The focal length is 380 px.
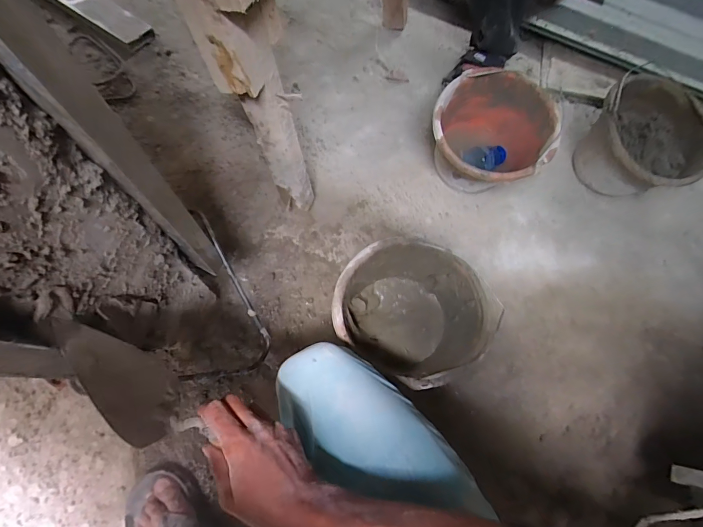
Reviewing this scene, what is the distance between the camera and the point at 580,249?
31.85 inches

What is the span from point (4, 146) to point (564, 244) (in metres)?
0.876

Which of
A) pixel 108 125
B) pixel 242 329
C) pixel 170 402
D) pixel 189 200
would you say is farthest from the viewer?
pixel 189 200

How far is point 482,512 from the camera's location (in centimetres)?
41.8

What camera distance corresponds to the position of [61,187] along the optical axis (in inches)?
11.10

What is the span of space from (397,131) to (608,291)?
0.560 meters

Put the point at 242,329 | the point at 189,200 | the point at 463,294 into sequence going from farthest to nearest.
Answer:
the point at 189,200 > the point at 242,329 > the point at 463,294

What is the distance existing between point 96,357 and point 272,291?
396 mm

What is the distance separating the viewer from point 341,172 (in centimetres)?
81.3

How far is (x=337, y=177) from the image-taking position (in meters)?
0.805

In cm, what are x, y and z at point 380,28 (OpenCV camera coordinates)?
(7.0, -57.8, 93.5)

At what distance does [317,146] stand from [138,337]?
53.4 cm

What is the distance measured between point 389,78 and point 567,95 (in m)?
0.418

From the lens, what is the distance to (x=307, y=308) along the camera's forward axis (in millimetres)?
728

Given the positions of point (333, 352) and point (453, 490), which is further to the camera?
point (333, 352)

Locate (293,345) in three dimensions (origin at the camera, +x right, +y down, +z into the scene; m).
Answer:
(-0.110, 0.155, 0.718)

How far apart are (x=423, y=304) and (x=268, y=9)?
1.668 ft

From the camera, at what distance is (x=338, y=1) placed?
0.953 m

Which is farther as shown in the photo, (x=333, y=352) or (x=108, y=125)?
(x=333, y=352)

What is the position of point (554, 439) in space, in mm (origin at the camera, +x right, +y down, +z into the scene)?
(369, 319, 691)

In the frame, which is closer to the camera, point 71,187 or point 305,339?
point 71,187

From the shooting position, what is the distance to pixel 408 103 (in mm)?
879

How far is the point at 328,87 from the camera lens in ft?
2.851
